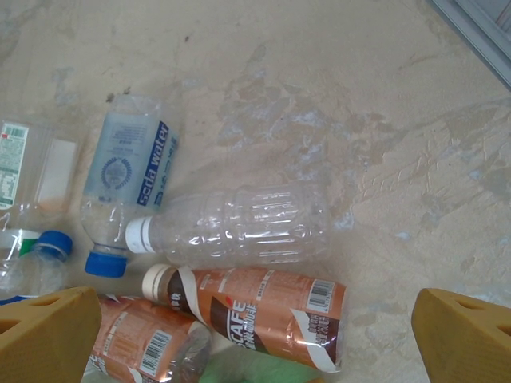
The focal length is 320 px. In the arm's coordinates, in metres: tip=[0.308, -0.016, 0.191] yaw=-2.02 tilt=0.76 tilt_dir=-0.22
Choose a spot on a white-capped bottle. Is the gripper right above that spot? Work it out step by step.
White-capped bottle: pixel (247, 225)
Spot straight below the gripper: (296, 288)
Error right in the picture ≈ -0.032 m
Error up in the picture ≈ 0.042 m
Picture right, in the arm's axes = (cos(yaw), sin(yaw)) = (cos(-2.02), sin(-2.02)) = (-0.434, -0.901)
Picture up, in the arm's axes = (-sin(yaw), cos(yaw)) = (0.901, -0.434)
Move = error right × picture right + error up × picture up = -0.032 × (-0.434, -0.901) + 0.042 × (0.901, -0.434) = (0.052, 0.011) m
New position = tip + move = (0.308, -0.016) + (0.052, 0.011) = (0.360, -0.005) m
Distance to move = √(0.052² + 0.011²) = 0.053 m
Lined up (within 0.02 m)? 0.053 ≥ 0.02, so no
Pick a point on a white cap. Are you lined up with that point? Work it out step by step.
White cap: pixel (137, 230)
Spot straight below the gripper: (296, 288)
Error right in the picture ≈ -0.128 m
Error up in the picture ≈ 0.043 m
Picture right, in the arm's axes = (cos(yaw), sin(yaw)) = (cos(-2.02), sin(-2.02)) = (-0.434, -0.901)
Picture up, in the arm's axes = (-sin(yaw), cos(yaw)) = (0.901, -0.434)
Move = error right × picture right + error up × picture up = -0.128 × (-0.434, -0.901) + 0.043 × (0.901, -0.434) = (0.094, 0.097) m
New position = tip + move = (0.308, -0.016) + (0.094, 0.097) = (0.402, 0.081) m
Distance to move = √(0.094² + 0.097²) = 0.135 m
Lined up (within 0.02 m)? 0.135 ≥ 0.02, so no
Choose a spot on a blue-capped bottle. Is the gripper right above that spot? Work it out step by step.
Blue-capped bottle: pixel (128, 173)
Spot straight below the gripper: (296, 288)
Error right in the picture ≈ -0.136 m
Error up in the picture ≈ 0.090 m
Picture right, in the arm's axes = (cos(yaw), sin(yaw)) = (cos(-2.02), sin(-2.02)) = (-0.434, -0.901)
Picture up, in the arm's axes = (-sin(yaw), cos(yaw)) = (0.901, -0.434)
Move = error right × picture right + error up × picture up = -0.136 × (-0.434, -0.901) + 0.090 × (0.901, -0.434) = (0.140, 0.083) m
New position = tip + move = (0.308, -0.016) + (0.140, 0.083) = (0.448, 0.067) m
Distance to move = √(0.140² + 0.083²) = 0.163 m
Lined up (within 0.02 m)? 0.163 ≥ 0.02, so no
